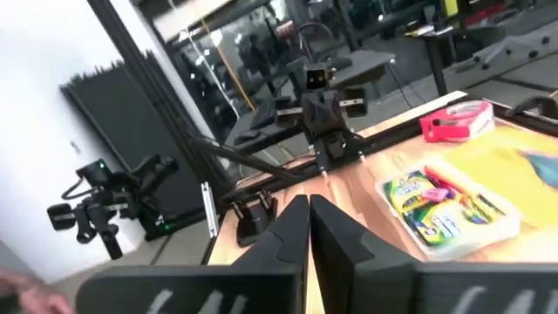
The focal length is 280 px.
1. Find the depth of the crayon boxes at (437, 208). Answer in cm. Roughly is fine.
43 cm.
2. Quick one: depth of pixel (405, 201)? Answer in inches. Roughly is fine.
19 in.
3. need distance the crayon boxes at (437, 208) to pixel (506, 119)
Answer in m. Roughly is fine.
0.32 m.
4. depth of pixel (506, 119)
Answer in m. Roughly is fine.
0.59 m.
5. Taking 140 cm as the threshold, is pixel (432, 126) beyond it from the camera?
No.
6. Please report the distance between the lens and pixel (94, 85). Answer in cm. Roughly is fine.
280 cm.
